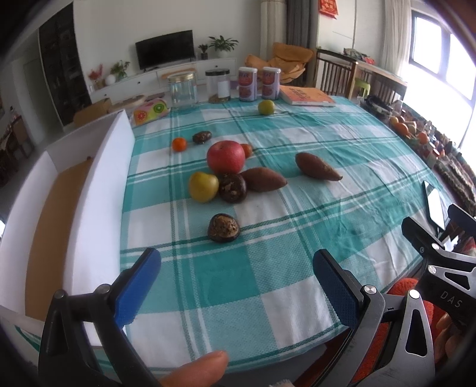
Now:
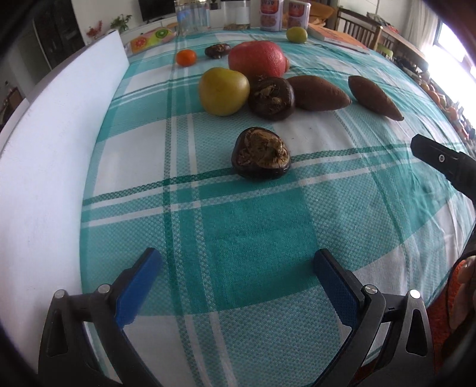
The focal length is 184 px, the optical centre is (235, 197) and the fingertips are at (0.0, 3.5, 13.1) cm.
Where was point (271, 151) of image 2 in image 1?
[226, 229]
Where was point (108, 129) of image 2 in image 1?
[130, 204]
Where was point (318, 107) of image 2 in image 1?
[265, 190]
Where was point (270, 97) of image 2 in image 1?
[230, 190]
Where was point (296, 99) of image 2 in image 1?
[249, 187]
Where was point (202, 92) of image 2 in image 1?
[190, 190]
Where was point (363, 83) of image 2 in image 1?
[305, 159]
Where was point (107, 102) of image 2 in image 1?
[125, 180]
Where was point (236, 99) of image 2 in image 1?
[210, 194]
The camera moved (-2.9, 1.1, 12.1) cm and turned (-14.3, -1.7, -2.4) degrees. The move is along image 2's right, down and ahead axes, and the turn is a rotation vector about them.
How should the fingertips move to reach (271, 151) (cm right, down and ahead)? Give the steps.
In image 1: (226, 229)
Lens distortion: small
Corrected for the turn = (226, 229) rotated by (14.3, 1.7, 2.4) degrees = (231, 182)
Shift in x = 231 - 271 = -40 px
Pixels from centre = 231 - 235 = -4 px
Depth = (focal length · move right - pixels from centre · move ahead) / shift = (184 · (-2.9) - (-4) · 12.1) / (-40) = (-533.6 - (-48.4)) / (-40) = -485.2 / (-40) = 12.1 cm
Right of the camera = (x - centre x) · depth / focal length = (271 - 235) · 12.1 / 184 = 2.4 cm
Down from the camera = (y - centre y) · depth / focal length = (151 - 197) · 12.1 / 184 = -3.0 cm
From the fingertips = (right, down, depth) - fingertips = (2.4, -3.0, 12.1) - (0.0, 3.5, 13.1) = (2.4, -6.5, -1.0) cm
Would closing now pinch that exact spot? no
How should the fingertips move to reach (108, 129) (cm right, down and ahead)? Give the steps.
In image 1: (130, 204)
Lens distortion: too large to triangulate
Depth ≈ 17.2 cm
Right of the camera ≈ -15.3 cm
Down from the camera ≈ -8.2 cm
From the fingertips = (right, down, depth) - fingertips = (-15.3, -8.2, 17.2) - (0.0, 3.5, 13.1) = (-15.3, -11.7, 4.1) cm
Would closing now pinch that exact spot? no
